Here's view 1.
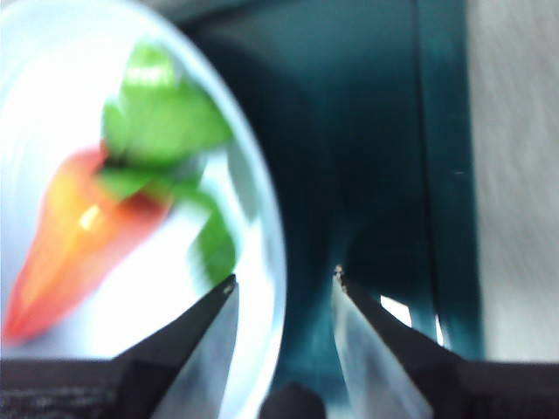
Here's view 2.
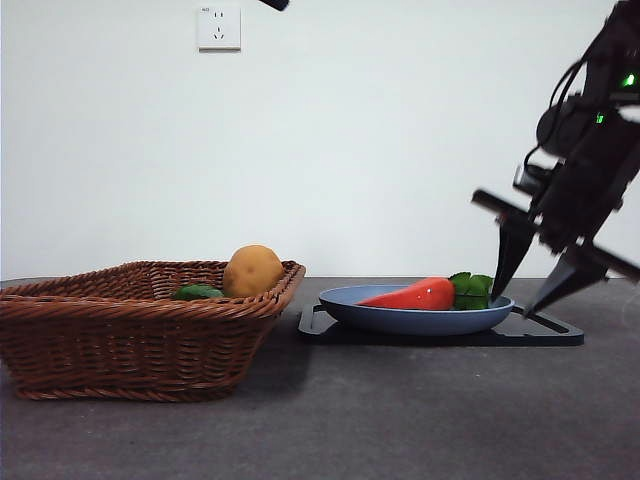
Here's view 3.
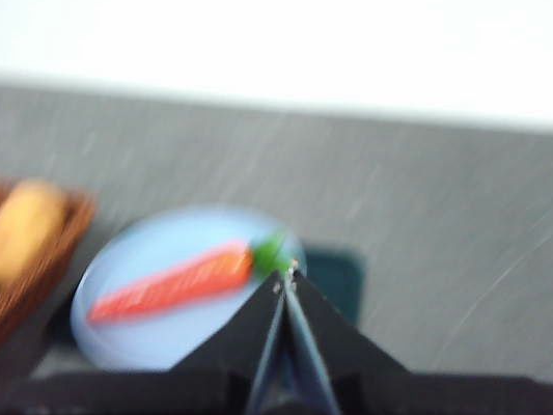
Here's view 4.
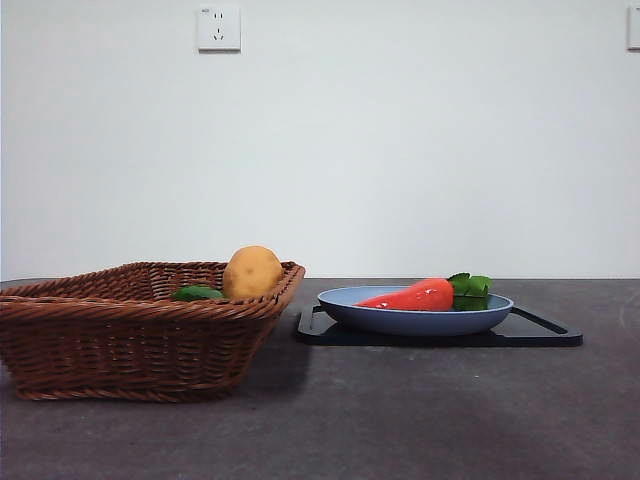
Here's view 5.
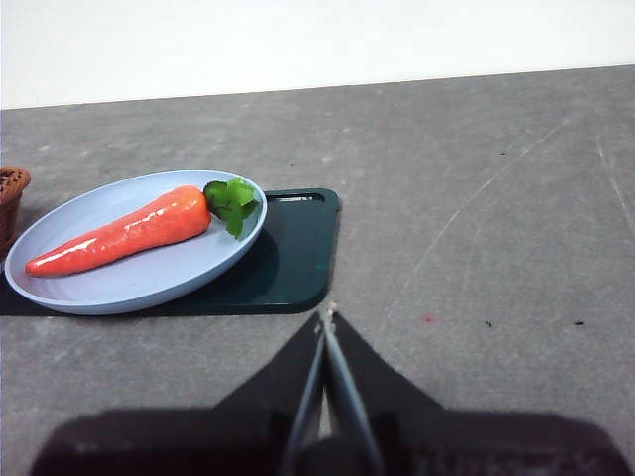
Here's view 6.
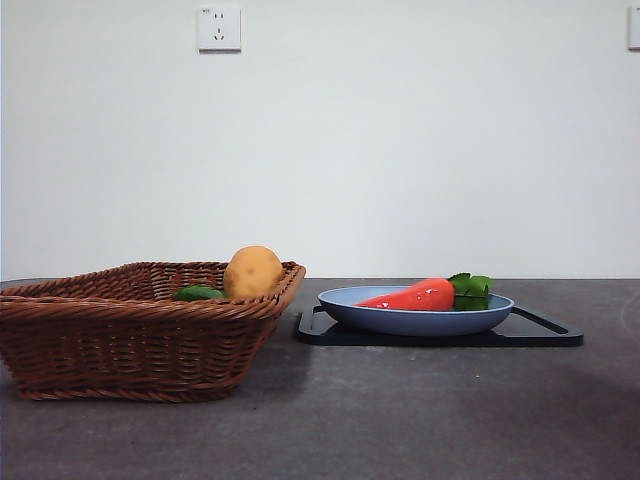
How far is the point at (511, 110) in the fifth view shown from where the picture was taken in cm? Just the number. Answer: 58.2
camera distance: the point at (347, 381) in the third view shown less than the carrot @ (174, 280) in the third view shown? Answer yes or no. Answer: Yes
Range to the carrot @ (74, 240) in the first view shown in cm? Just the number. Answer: 13.8
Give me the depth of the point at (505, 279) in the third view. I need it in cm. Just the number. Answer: 47.0
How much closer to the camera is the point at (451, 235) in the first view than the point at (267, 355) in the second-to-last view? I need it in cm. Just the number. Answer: 15.7
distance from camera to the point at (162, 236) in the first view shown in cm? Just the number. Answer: 17.1
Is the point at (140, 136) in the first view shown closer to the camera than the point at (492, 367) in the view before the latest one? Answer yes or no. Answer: Yes
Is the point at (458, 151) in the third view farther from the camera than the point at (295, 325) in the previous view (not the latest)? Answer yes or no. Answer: Yes
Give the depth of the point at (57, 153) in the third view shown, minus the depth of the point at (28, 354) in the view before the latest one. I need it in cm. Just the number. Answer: 40.6
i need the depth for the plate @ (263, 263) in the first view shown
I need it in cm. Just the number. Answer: 14.7
